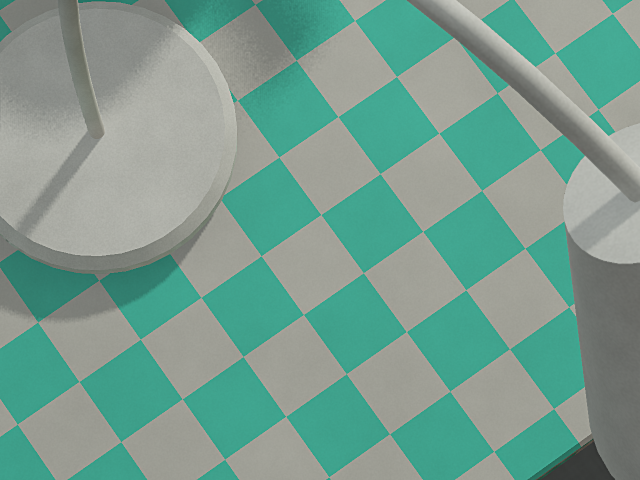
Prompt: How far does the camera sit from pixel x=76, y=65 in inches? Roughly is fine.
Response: 35 inches.

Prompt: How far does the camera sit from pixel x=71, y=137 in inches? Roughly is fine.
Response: 39 inches.

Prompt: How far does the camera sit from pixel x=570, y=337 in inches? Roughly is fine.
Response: 39 inches.

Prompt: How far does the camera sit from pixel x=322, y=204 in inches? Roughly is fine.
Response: 40 inches.

